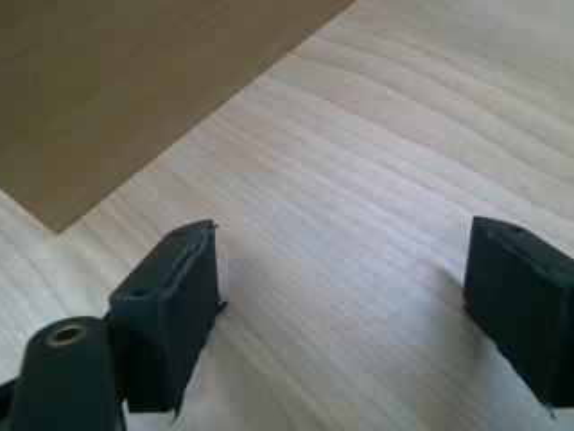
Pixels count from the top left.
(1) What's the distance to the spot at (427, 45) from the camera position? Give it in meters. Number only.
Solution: 0.155
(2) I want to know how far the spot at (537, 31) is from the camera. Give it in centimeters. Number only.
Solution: 15.6
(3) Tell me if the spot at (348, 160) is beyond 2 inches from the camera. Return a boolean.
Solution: True
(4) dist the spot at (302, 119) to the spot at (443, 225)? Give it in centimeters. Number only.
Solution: 6.0
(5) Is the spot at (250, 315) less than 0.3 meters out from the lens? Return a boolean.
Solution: True
